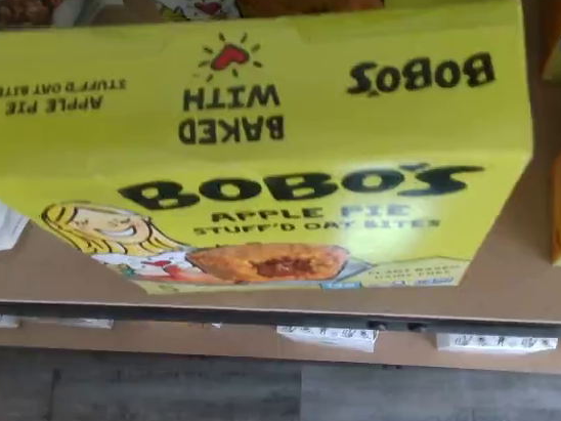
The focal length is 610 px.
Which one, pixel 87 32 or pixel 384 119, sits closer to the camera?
pixel 384 119

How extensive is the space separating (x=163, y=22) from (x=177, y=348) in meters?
0.694

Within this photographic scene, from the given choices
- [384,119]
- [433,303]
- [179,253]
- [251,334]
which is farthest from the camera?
[251,334]

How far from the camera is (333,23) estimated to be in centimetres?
17.2

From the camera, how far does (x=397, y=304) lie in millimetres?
295

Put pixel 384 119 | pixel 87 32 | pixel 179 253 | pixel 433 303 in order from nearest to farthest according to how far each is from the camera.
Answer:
pixel 384 119 → pixel 87 32 → pixel 179 253 → pixel 433 303

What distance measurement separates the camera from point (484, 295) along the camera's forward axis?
0.290 meters

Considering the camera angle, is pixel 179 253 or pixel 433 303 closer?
pixel 179 253

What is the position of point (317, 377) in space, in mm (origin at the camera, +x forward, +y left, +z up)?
(993, -61, -270)

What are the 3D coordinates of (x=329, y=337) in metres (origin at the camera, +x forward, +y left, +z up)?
(0.764, -0.061, -0.158)

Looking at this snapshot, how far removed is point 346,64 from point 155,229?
9.2 cm

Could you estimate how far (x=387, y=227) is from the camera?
212mm

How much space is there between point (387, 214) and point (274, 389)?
85.0 cm

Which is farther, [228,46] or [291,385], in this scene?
[291,385]

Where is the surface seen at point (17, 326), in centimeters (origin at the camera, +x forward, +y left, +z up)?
(101.4, 42.6, -18.8)

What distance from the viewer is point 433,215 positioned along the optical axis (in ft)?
0.658

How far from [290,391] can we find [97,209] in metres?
0.853

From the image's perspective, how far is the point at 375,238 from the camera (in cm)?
22.2

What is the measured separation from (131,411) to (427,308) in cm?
84.7

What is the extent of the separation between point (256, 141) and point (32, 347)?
1043mm

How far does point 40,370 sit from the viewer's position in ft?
3.509

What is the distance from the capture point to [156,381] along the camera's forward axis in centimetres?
103.2

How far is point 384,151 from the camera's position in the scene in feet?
0.527
